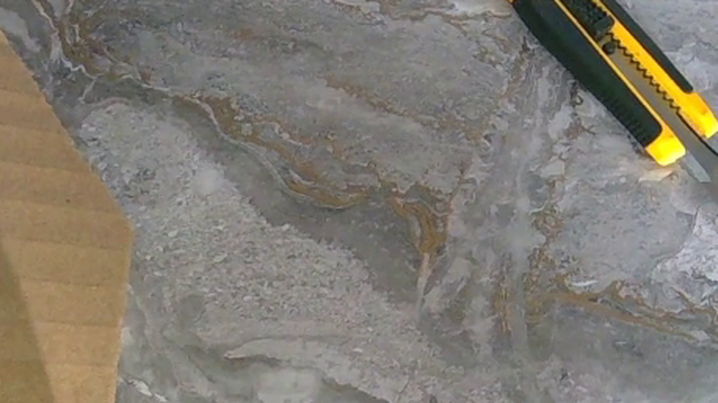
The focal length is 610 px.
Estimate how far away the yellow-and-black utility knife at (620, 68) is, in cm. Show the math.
Physical size ≈ 3.3 cm
Endpoints: (591, 93), (653, 42)
Size in pixels = √((653 - 591)² + (93 - 42)²) = 80 px
Distance from the camera = focal length × physical size / size in pixels = 610 × 3.3 / 80 = 25.2 cm
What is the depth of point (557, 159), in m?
0.261
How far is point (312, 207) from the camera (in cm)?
25.8
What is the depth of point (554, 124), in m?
0.266
